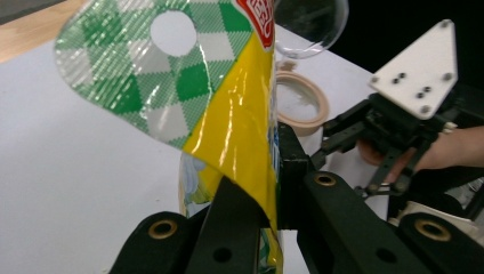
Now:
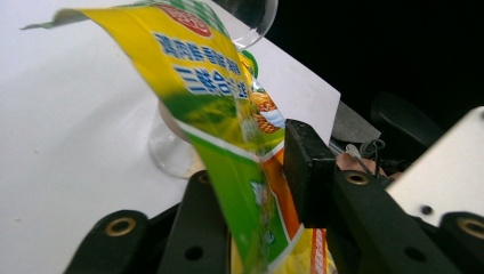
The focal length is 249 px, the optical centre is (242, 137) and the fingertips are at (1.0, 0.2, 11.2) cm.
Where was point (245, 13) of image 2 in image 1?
[314, 33]
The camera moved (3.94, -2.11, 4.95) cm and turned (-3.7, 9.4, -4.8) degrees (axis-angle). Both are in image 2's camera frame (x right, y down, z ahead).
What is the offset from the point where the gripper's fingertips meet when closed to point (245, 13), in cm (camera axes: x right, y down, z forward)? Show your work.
Match in image 1: (314, 33)
Lens distortion: small
With the camera's turn undone = (314, 33) rotated by (3.7, -9.4, 4.8) degrees = (282, 22)
Shift in x = 282 - 245 = 37 px
Pixels from centre = 282 - 242 = 40 px
Depth = (focal length · move right - pixels from centre · move ahead) / shift = (249 · 3.94 - 40 · 4.95) / 37 = (981.06 - 198) / 37 = 783.06 / 37 = 21.2 cm
Right of the camera = (x - centre x) · depth / focal length = (245 - 242) · 21.2 / 249 = 0.3 cm
Down from the camera = (y - centre y) · depth / focal length = (13 - 137) · 21.2 / 249 = -10.6 cm
From the fingertips = (right, down, depth) - fingertips = (0.3, -10.6, 21.2) - (1.0, 0.2, 11.2) = (-0.7, -10.8, 10.0) cm
Between the fingers? no
